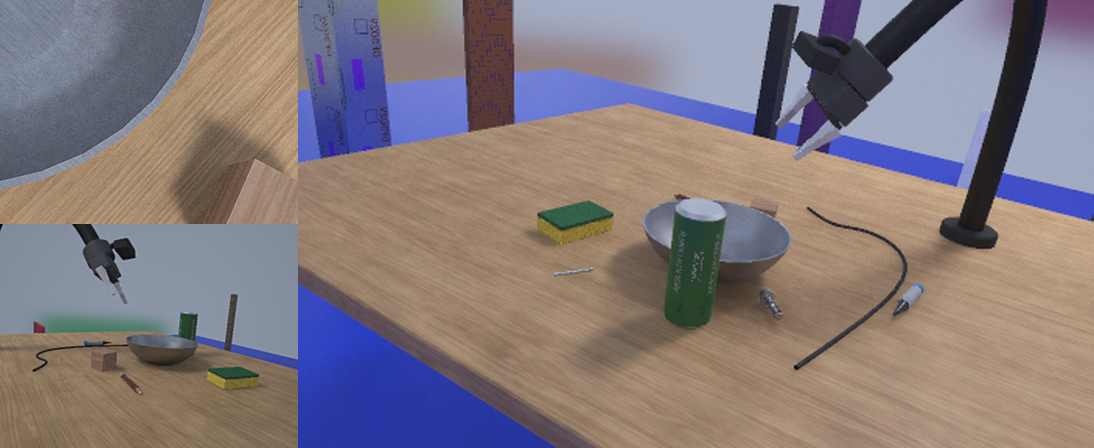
Depth of the cube at (265, 222) from the viewer? Reply in plain English.
Answer:
Estimated at 23.1 centimetres.
Depth of point (52, 75) from the viewer? Reply in plain English.
Answer:
Estimated at 26.3 centimetres.
Depth of point (30, 162) from the viewer? Reply in plain English.
Answer:
Estimated at 21.9 centimetres.
